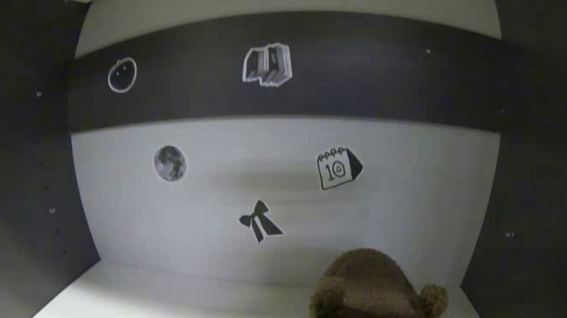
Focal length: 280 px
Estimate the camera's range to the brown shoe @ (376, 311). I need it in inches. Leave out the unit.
4.1
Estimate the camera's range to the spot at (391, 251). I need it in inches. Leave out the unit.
10.2
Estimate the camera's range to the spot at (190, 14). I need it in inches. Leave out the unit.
9.8
